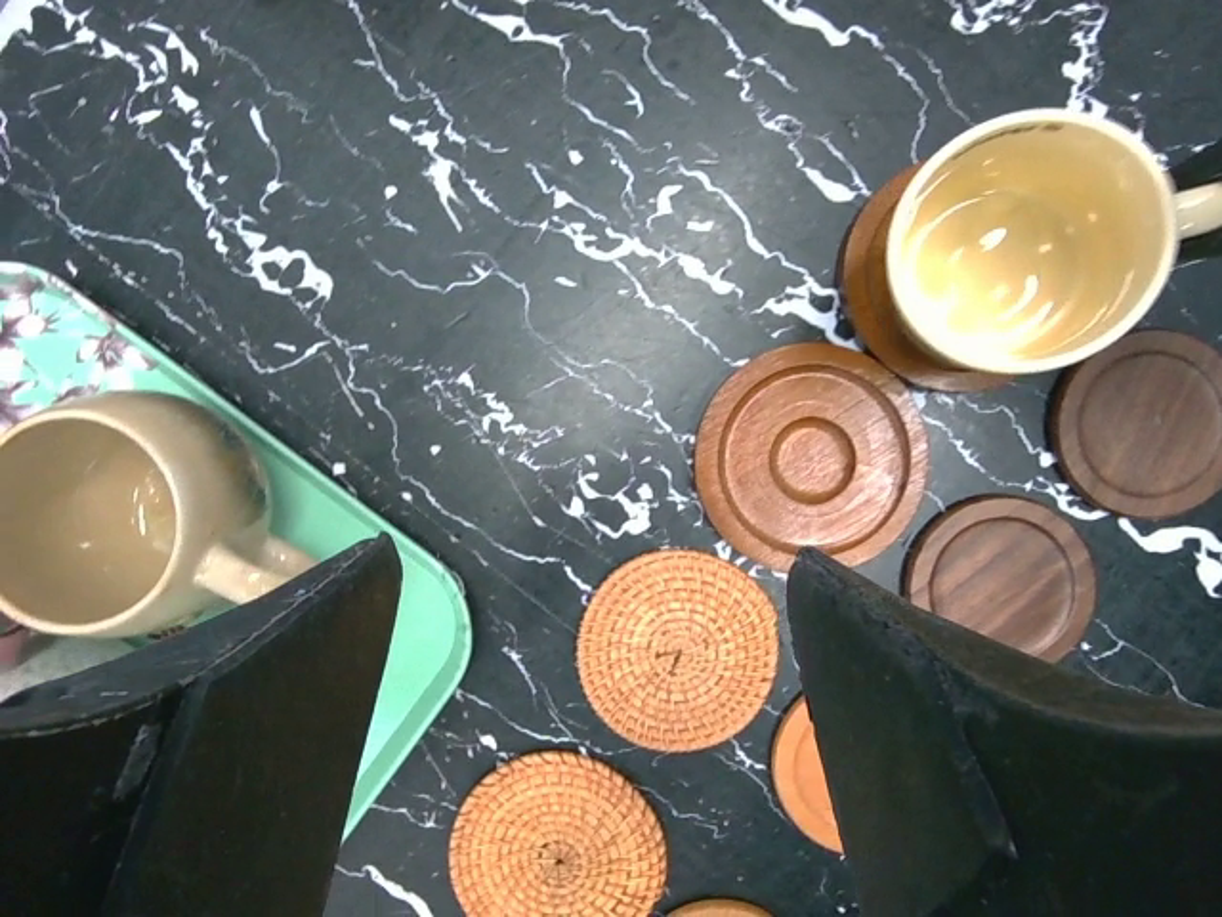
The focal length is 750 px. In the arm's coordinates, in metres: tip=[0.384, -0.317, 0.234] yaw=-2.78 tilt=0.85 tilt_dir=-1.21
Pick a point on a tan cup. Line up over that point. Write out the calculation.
Tan cup: pixel (1033, 239)
Where the gripper would land: (593, 493)
Gap right in the picture ≈ 0.152 m
Gap up in the picture ≈ 0.093 m
Picture right, in the arm's axes = (cos(yaw), sin(yaw)) = (cos(-2.78), sin(-2.78)) = (-0.935, -0.354)
Picture up, in the arm's axes = (-sin(yaw), cos(yaw)) = (0.354, -0.935)
Move = gap right × picture right + gap up × picture up = 0.152 × (-0.935, -0.354) + 0.093 × (0.354, -0.935) = (-0.109, -0.141) m
Target = tip + move = (0.384, -0.317) + (-0.109, -0.141) = (0.275, -0.458) m
Length of the move = √((-0.109)² + (-0.141)²) = 0.178 m
Lined up to begin with (within 0.02 m)? 0.178 ≥ 0.02, so no
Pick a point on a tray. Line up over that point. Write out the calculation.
Tray: pixel (65, 348)
Where the gripper would land: (593, 493)
Gap right in the picture ≈ -0.259 m
Gap up in the picture ≈ 0.069 m
Picture right, in the arm's axes = (cos(yaw), sin(yaw)) = (cos(-2.78), sin(-2.78)) = (-0.935, -0.354)
Picture up, in the arm's axes = (-sin(yaw), cos(yaw)) = (0.354, -0.935)
Move = gap right × picture right + gap up × picture up = -0.259 × (-0.935, -0.354) + 0.069 × (0.354, -0.935) = (0.267, 0.027) m
Target = tip + move = (0.384, -0.317) + (0.267, 0.027) = (0.651, -0.290) m
Length of the move = √(0.267² + 0.027²) = 0.268 m
Lined up to begin with (within 0.02 m)? 0.268 ≥ 0.02, so no
